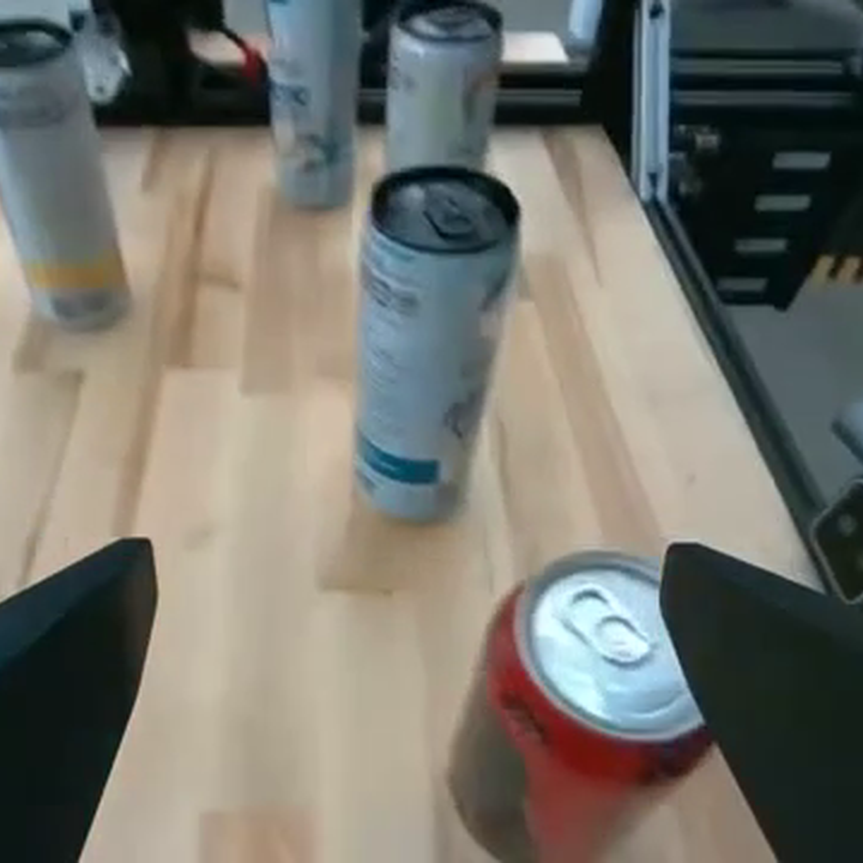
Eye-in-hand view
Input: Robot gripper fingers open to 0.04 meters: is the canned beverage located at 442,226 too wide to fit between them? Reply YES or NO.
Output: YES
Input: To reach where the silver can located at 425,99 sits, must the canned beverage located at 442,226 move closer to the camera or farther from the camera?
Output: farther
